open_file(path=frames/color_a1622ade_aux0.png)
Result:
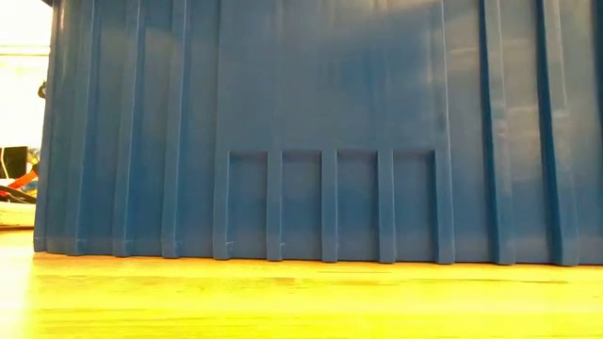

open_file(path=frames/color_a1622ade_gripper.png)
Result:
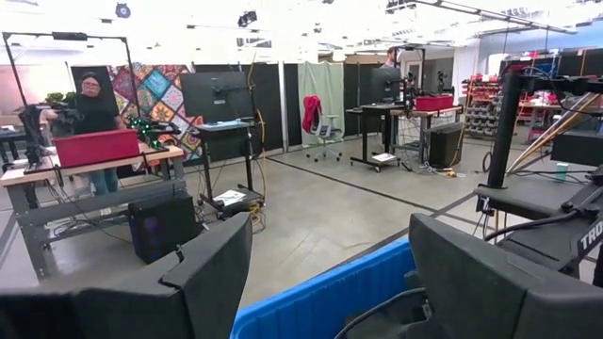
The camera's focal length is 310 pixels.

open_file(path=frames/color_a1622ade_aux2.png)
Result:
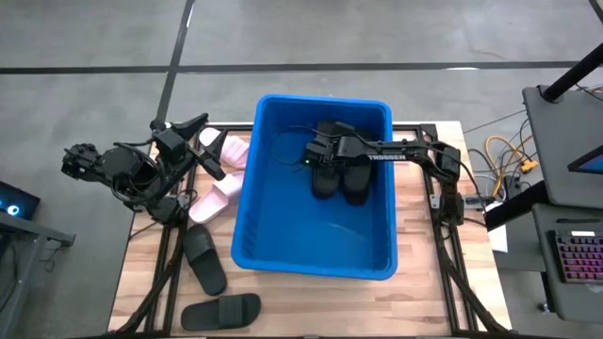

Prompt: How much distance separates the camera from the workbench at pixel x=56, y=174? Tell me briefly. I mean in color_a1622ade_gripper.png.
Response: 7.4 ft.

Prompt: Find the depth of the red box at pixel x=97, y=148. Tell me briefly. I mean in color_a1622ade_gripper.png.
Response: Maybe 7.6 ft.

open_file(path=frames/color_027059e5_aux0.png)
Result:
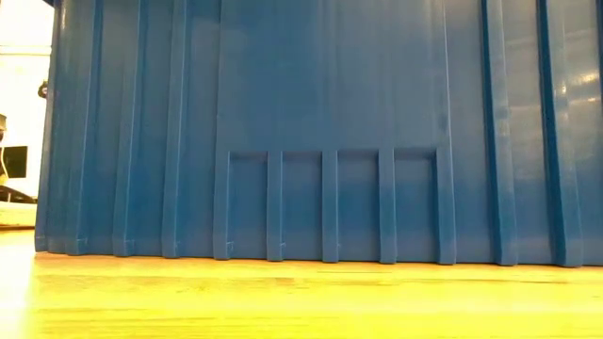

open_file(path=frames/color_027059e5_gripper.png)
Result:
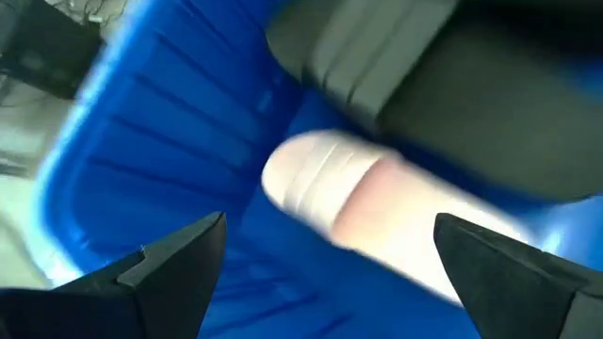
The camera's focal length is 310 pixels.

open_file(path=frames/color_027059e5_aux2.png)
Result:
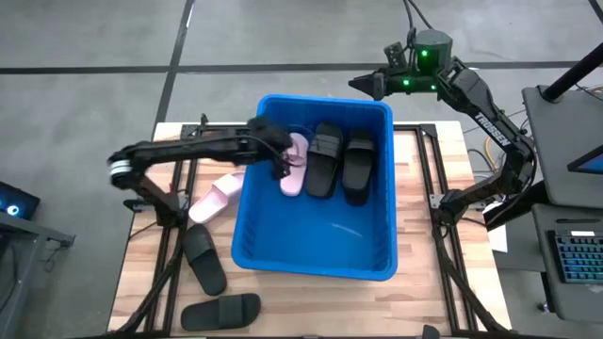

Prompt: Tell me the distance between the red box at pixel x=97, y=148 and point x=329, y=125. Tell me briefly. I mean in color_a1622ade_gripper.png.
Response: The distance is about 11.9 ft.

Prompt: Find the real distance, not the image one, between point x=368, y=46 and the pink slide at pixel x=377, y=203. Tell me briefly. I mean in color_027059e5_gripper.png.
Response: About 0.4 ft, straight-line.

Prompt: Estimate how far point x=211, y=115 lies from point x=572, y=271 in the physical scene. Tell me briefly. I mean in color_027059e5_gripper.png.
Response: About 0.8 ft.

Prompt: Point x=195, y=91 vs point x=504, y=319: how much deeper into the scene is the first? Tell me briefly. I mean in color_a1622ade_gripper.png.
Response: Point x=195, y=91 is 9.8 ft farther back.

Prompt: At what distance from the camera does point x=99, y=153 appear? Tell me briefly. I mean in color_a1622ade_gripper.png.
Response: Maybe 7.7 ft.

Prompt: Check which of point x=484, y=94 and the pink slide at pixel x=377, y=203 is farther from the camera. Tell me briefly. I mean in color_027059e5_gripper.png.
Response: Farther: the pink slide at pixel x=377, y=203

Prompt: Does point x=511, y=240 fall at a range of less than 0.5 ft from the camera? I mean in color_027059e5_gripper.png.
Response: Yes.

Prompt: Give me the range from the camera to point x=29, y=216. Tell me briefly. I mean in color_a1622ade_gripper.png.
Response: Somewhere near 7.5 ft.

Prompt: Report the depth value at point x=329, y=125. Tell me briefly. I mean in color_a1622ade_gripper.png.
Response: 17.2 ft from the camera.

